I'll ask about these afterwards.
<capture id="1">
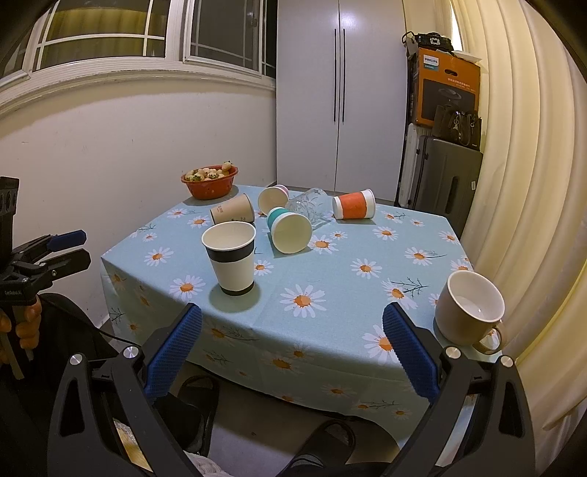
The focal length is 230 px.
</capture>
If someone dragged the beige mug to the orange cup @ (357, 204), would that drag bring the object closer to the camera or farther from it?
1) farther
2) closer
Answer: 1
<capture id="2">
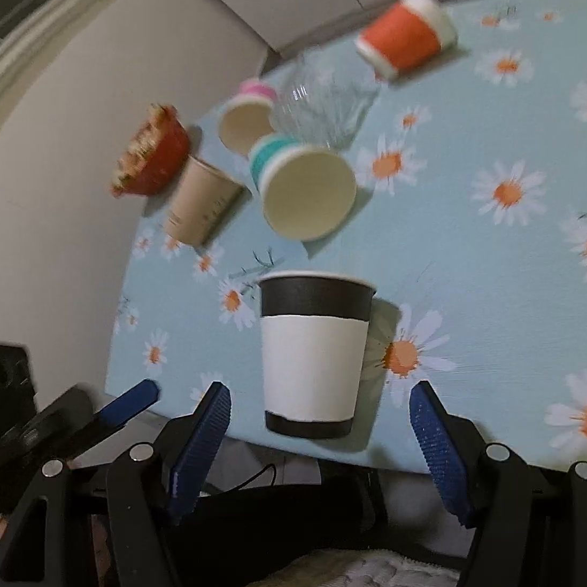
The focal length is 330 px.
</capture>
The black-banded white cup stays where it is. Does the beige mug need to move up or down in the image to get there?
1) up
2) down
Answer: 2
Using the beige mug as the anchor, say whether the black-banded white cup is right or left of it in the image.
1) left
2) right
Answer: 2
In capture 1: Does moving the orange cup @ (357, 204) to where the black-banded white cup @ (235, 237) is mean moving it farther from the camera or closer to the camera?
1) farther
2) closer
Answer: 2
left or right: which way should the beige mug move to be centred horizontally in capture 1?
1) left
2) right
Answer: 1
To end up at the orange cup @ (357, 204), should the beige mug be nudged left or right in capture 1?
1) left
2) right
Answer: 1
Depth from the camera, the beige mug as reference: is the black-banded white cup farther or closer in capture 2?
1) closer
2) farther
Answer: 1
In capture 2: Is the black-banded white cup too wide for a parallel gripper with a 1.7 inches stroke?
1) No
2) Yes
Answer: 2
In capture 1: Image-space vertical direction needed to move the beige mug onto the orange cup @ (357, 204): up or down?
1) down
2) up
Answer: 2
